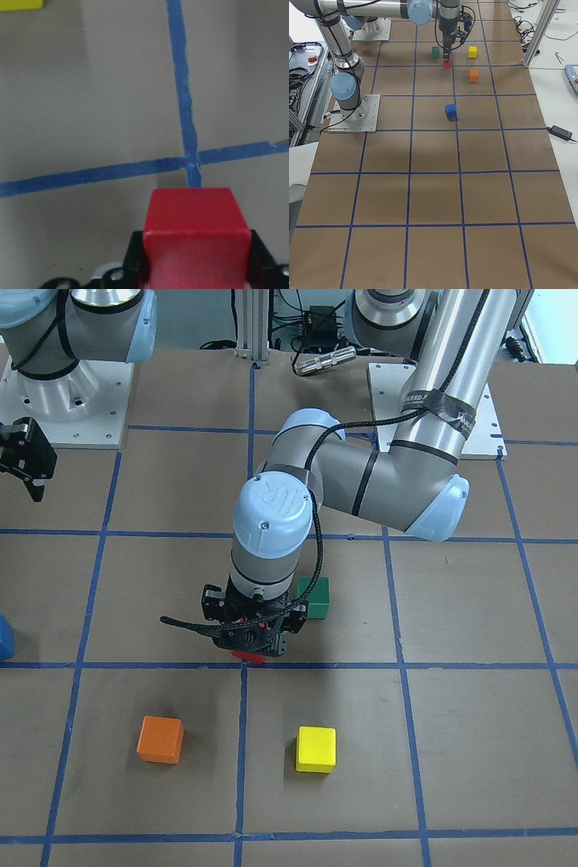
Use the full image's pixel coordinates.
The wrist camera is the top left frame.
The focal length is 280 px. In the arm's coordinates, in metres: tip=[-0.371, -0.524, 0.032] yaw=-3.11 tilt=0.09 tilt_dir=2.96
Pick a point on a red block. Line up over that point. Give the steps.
Red block: at (197, 238)
Where the gripper would land: (192, 245)
Error right in the picture ≈ -0.001 m
Error up in the picture ≈ 0.016 m
Picture right, in the arm's axes = (cos(yaw), sin(yaw)) = (cos(-3.11), sin(-3.11)) = (-1.000, -0.032)
Picture up, in the arm's axes = (-sin(yaw), cos(yaw)) = (0.032, -1.000)
Move = error right · picture right + error up · picture up = -0.001 · (-1.000, -0.032) + 0.016 · (0.032, -1.000) = (0.002, -0.016) m
Target = tip + move = (-0.371, -0.524) + (0.002, -0.016) = (-0.369, -0.540) m
Distance to move = √(0.002² + (-0.016)²) = 0.016 m
Lined up before the move (within 0.02 m)? 0.016 < 0.02, so yes
